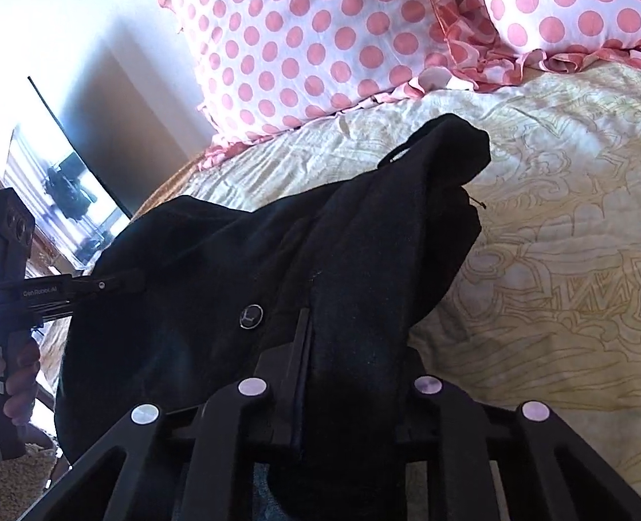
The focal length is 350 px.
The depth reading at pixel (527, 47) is 27.4 centimetres.
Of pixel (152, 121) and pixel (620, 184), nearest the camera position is pixel (620, 184).
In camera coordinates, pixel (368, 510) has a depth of 7.6 centimetres.
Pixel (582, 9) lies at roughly 20.0 centimetres from the camera.
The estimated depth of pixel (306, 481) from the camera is 8.0 centimetres.
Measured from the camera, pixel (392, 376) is 9.0 centimetres away.
